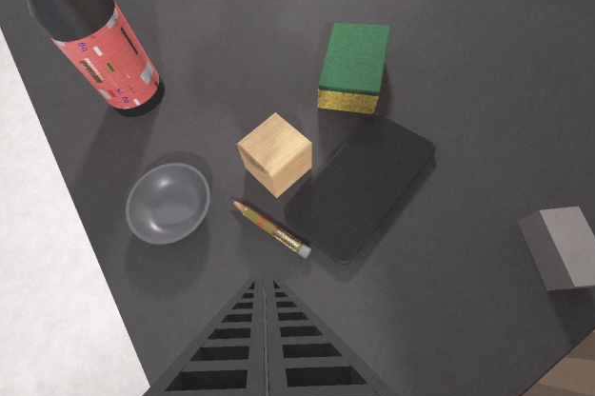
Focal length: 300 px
(1) Should the end effector go left or right so it's aligned with the pencil at (274, 229)?
Solution: Right.
(2) Along the approach direction, how far must the gripper still advance to reach the sponge at (353, 68), in cm? Roughly is fine.
Solution: Approximately 17 centimetres.
(3) how far ahead of the gripper tips is the pencil at (274, 229) along its axis
Answer in cm. Roughly is fine.
Solution: Approximately 13 centimetres.
(4) Along the gripper's pointing direction, how far is the fingertip plane from the bowl at (168, 203), in cm? Roughly is fine.
Solution: Approximately 16 centimetres.
(5) Does the extended centerline of the gripper come within 5 centimetres of the block at (276, 154)? Reply YES or NO.
Solution: NO.
(6) Exercise: find the lateral displacement from the fingertips to the bowl at (168, 203). Answer in cm. Roughly is fine.
Solution: Left 9 centimetres.
